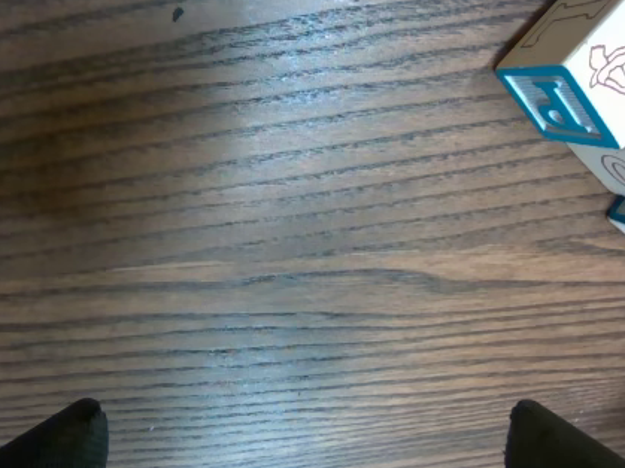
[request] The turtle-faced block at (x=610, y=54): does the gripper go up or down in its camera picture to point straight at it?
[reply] up
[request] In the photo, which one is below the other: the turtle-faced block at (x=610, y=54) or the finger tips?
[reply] the finger tips
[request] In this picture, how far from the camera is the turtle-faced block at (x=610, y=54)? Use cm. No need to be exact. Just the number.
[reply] 11
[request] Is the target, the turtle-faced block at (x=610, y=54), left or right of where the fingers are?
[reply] right
